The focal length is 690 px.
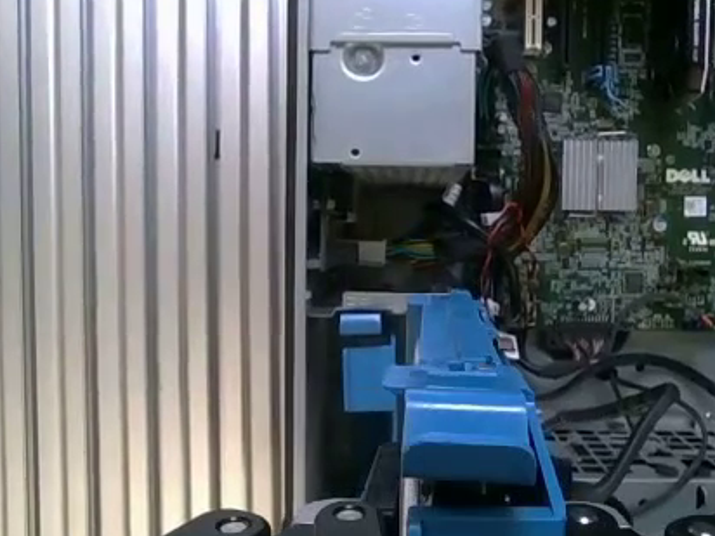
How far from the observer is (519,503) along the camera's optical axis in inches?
4.18

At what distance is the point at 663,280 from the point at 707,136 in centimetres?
8.8

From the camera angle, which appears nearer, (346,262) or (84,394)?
(346,262)

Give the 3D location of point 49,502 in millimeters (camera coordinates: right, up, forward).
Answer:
(-193, -147, 441)

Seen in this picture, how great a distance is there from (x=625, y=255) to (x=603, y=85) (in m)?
0.10

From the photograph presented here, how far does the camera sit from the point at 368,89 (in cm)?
26.1

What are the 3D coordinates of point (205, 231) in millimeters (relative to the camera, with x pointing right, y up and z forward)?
(-94, 23, 432)

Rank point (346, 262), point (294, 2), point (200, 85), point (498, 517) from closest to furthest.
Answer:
1. point (498, 517)
2. point (294, 2)
3. point (346, 262)
4. point (200, 85)

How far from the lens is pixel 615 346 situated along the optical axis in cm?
40.9

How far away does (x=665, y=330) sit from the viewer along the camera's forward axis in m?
0.40

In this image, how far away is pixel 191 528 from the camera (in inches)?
4.18

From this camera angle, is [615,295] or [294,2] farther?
[615,295]

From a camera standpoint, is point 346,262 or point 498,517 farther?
point 346,262

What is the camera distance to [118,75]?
430 mm

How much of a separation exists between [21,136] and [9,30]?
65 millimetres

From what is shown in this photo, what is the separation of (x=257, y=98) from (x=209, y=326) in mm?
145

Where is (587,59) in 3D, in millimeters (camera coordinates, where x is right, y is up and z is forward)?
(134, 122, 393)

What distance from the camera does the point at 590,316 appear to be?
1.317 feet

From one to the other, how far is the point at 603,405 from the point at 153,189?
1.007 feet

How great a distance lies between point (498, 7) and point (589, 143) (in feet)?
0.31

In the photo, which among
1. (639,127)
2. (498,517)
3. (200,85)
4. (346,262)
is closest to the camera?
(498,517)

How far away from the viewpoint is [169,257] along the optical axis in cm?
43.3

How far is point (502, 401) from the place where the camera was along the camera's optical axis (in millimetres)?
110
